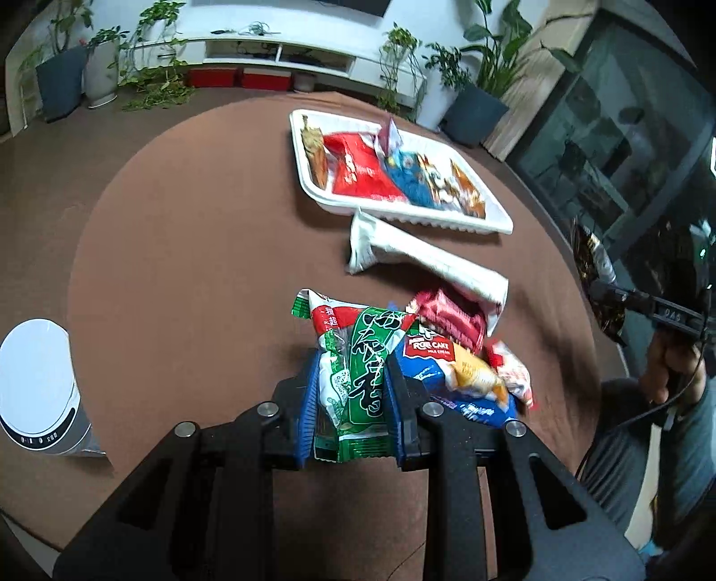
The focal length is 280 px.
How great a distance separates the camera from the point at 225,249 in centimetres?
20.2

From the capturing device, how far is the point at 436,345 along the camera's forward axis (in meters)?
0.135

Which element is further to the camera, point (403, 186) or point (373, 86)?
point (373, 86)

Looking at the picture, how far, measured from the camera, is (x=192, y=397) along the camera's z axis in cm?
13.6

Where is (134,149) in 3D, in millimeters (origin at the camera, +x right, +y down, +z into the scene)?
(-1091, -708, 929)

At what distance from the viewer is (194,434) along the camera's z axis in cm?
6.2

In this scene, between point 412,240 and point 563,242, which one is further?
point 563,242

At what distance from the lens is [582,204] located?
6.996 feet

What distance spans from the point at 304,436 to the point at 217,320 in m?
0.125

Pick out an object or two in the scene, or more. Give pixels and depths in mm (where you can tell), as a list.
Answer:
- white tray [500,225]: 326 mm
- dark red packet [452,313]
- blue roll cake bag [438,362]: 129 mm
- green snack packet [358,371]: 112 mm
- long white packet [429,259]: 229 mm

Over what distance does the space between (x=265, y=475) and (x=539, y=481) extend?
70mm

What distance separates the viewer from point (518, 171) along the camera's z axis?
2.703m

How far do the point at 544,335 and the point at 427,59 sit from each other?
8.412 ft

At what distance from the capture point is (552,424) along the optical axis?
0.673 feet

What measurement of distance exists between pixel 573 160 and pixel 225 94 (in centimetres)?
335.8

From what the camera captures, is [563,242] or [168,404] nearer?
[168,404]

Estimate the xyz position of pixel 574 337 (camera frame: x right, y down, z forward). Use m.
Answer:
(0.319, 0.067, 0.304)

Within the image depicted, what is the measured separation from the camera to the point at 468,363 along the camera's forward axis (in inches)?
5.34
